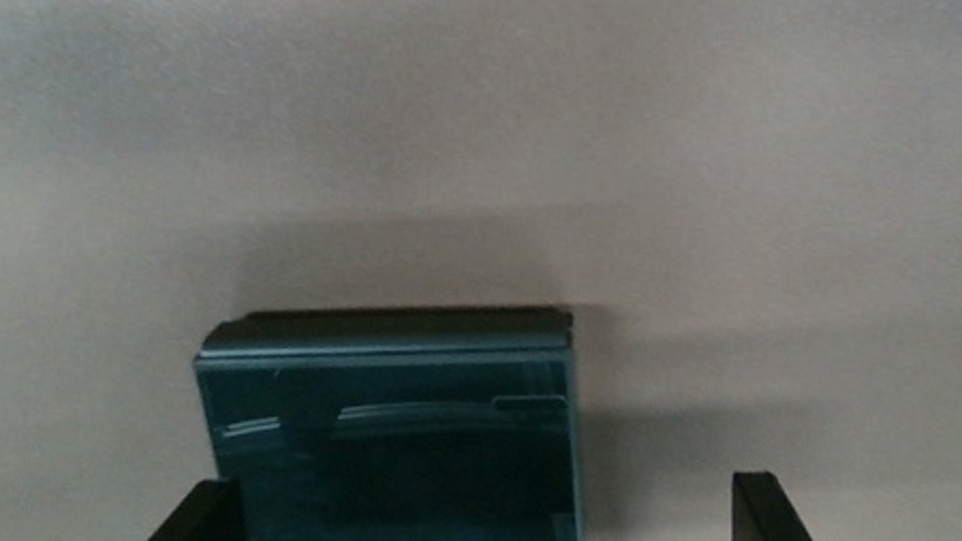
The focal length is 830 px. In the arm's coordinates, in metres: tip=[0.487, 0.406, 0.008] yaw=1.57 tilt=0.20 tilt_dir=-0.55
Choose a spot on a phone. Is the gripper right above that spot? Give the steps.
Phone: at (400, 518)
Where the gripper would land: (489, 490)
Offset right in the image ≈ -0.014 m
Offset up in the image ≈ 0.005 m, ignoring height (the point only appears below the landing spot because of the viewpoint)
Image right, in the arm's axes = (cos(yaw), sin(yaw)) = (cos(1.57), sin(1.57)) = (0.001, 1.000)
Image up, in the arm's axes = (-sin(yaw), cos(yaw)) = (-1.000, 0.001)
Move = offset right * image right + offset up * image up = -0.014 * (0.001, 1.000) + 0.005 * (-1.000, 0.001) = (-0.005, -0.014) m
Target = tip + move = (0.487, 0.406) + (-0.005, -0.014) = (0.482, 0.392) m
Distance to move = sqrt((-0.005)^2 + (-0.014)^2) = 0.015 m
Lined up (within 0.02 m)? 0.015 < 0.02, so yes
